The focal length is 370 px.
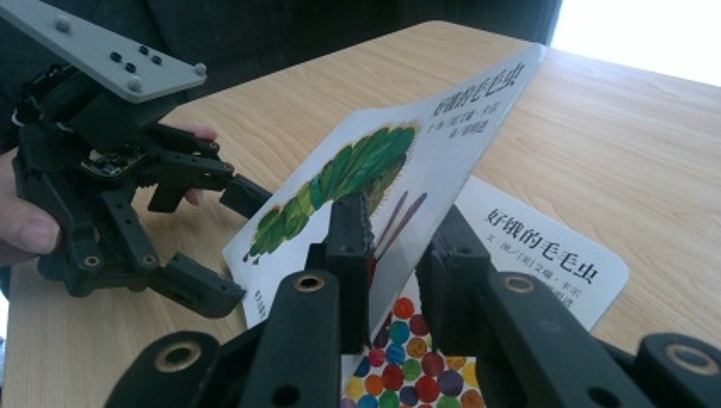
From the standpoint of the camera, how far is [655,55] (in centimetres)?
101.9

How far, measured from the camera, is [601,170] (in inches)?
11.04

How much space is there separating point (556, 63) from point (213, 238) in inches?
16.70

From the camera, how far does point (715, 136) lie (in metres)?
0.297

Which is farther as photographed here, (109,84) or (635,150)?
(635,150)

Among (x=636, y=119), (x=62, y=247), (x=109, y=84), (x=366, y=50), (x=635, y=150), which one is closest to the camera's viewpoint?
(x=109, y=84)

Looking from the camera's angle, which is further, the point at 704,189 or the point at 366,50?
the point at 366,50

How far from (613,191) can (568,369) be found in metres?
0.264

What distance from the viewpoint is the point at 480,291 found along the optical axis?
7.5 cm

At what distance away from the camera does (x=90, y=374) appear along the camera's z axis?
19.8cm

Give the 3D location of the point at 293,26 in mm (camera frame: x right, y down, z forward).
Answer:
(-211, -575, 1183)

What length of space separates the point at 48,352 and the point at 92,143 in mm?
134

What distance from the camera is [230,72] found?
1.136 m

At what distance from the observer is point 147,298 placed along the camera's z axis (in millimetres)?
234

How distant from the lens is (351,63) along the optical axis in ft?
1.636

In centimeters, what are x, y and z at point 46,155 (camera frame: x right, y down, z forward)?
(-14.5, -2.3, 16.9)

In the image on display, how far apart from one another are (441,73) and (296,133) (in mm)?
199

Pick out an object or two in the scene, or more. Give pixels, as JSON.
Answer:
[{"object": "title page", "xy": [546, 247]}]
